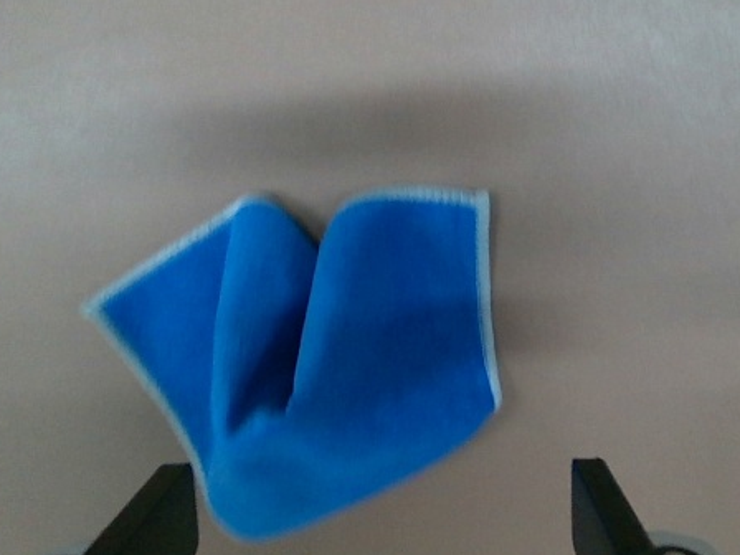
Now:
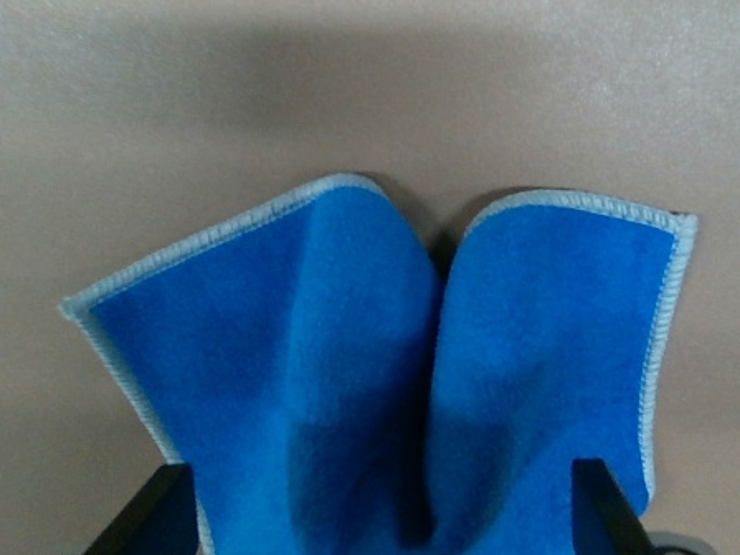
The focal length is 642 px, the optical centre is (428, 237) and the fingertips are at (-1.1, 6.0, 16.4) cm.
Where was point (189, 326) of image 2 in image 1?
[165, 311]
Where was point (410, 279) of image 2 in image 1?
[294, 259]
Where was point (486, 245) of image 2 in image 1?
[338, 230]
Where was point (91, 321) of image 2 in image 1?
[102, 316]
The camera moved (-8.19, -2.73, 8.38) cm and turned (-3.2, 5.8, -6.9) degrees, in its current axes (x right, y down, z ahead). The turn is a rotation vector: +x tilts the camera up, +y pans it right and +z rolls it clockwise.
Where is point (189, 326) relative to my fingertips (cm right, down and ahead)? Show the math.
Match in image 1: (165, 311)
Lens distortion: small
Corrected for the turn = (165, 311) rotated by (3.2, -5.8, 6.9) degrees = (82, 240)
Disparity in x = 82 - 189 = -107 px
Pixels from centre = 82 - 428 = -346 px
Depth = (focal length * move right - pixels from centre * move ahead) / disparity = (642 * (-8.19) - (-346) * 8.38) / (-107) = (-5257.98 - (-2899.48)) / (-107) = -2358.5 / (-107) = 22.0 cm
Right of the camera = (x - centre x) * depth / focal length = (189 - 428) * 22.0 / 642 = -8.2 cm
Down from the camera = (y - centre y) * depth / focal length = (326 - 237) * 22.0 / 642 = 3.0 cm
From the fingertips = (right, down, depth) - fingertips = (-8.2, 3.0, 22.0) - (-1.1, 6.0, 16.4) = (-7.1, -3.0, 5.6) cm
Between the fingers? no
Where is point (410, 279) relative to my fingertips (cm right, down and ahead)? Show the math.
Match in image 1: (294, 259)
Lens distortion: small
Corrected for the turn = (294, 259) rotated by (3.2, -5.8, 6.9) degrees = (225, 203)
Disparity in x = 225 - 410 = -185 px
Pixels from centre = 225 - 428 = -203 px
Depth = (focal length * move right - pixels from centre * move ahead) / disparity = (642 * (-8.19) - (-203) * 8.38) / (-185) = (-5257.98 - (-1701.14)) / (-185) = -3556.84 / (-185) = 19.2 cm
Right of the camera = (x - centre x) * depth / focal length = (410 - 428) * 19.2 / 642 = -0.5 cm
Down from the camera = (y - centre y) * depth / focal length = (279 - 237) * 19.2 / 642 = 1.3 cm
From the fingertips = (right, down, depth) - fingertips = (-0.5, 1.3, 19.2) - (-1.1, 6.0, 16.4) = (0.6, -4.7, 2.8) cm
Between the fingers? no
